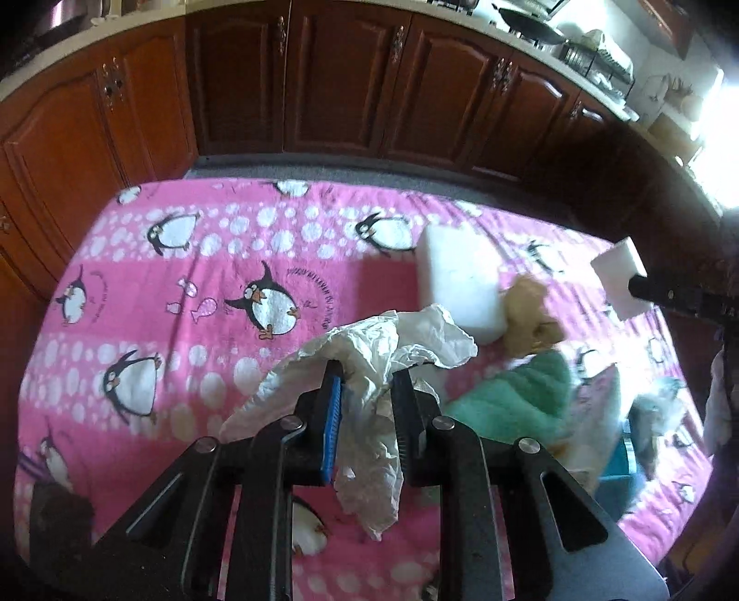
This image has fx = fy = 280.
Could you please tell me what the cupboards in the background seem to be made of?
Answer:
The cupboards seem to be made of wood.
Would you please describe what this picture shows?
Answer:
A black two-fingered gripper is at a crumpled white item above a patterned cloth with several other objects on it, in what looks like a kitchen.
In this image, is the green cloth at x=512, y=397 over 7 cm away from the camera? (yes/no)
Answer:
yes
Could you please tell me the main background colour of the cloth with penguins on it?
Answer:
The cloth with penguins is mainly pink.
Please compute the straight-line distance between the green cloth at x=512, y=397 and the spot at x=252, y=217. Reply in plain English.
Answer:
Straight line: 24.1 cm.
